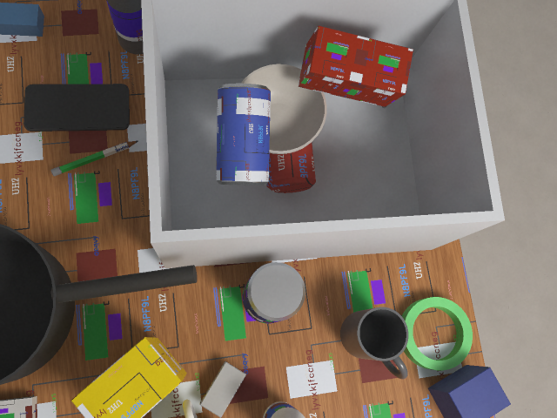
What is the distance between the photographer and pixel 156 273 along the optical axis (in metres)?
0.68

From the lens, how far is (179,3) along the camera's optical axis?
0.68m

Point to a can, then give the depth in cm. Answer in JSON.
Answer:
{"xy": [243, 134], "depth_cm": 68.4}

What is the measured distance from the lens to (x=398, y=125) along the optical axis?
0.91 metres

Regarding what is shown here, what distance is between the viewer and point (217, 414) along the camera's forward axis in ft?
2.47

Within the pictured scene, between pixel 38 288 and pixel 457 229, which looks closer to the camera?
pixel 457 229

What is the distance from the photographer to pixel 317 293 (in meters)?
0.83

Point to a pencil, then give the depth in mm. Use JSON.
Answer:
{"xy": [91, 158], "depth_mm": 826}

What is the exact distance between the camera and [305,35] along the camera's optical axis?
0.78 m

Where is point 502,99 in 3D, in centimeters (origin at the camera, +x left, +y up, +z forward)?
(-64.4, 31.4, 163.8)

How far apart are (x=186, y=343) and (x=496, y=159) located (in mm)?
1134

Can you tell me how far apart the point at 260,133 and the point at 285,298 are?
0.21m

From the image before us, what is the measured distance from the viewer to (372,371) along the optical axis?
81.8cm

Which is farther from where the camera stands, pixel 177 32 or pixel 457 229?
pixel 177 32

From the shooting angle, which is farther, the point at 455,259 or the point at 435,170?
the point at 455,259

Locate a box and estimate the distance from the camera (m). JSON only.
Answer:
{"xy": [469, 394], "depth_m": 0.754}

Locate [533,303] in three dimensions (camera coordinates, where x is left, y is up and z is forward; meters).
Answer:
(-0.678, -0.251, 1.513)

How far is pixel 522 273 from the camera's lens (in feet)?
5.01

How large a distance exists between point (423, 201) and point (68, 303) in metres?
0.52

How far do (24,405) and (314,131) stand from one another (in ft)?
1.71
